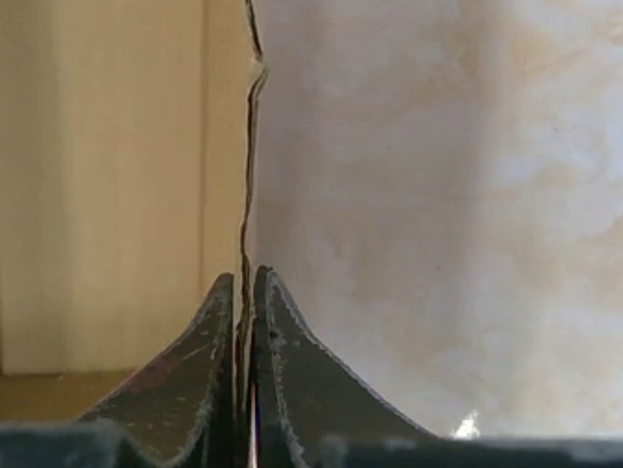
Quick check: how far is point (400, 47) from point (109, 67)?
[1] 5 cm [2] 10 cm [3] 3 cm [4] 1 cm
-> 2
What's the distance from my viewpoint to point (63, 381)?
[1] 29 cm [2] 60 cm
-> 1
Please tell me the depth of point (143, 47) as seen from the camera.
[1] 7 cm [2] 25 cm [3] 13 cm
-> 2
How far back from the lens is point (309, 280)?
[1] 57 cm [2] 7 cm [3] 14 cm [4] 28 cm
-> 4
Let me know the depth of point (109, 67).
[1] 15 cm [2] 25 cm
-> 2
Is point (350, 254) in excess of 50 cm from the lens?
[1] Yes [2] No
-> 2
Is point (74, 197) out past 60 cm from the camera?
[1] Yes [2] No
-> 2
